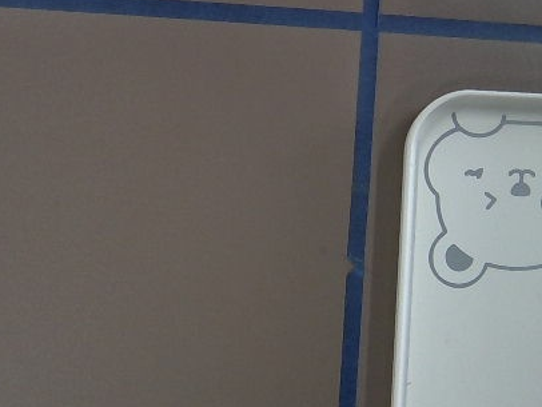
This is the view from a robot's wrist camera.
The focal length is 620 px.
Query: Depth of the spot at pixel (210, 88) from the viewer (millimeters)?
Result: 337 mm
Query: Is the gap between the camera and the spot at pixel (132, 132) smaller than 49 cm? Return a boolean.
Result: true
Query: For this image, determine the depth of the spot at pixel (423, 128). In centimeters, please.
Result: 35 cm
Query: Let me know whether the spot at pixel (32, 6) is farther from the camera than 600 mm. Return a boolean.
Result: false
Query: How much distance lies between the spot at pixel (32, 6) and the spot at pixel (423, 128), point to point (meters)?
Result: 0.22 m
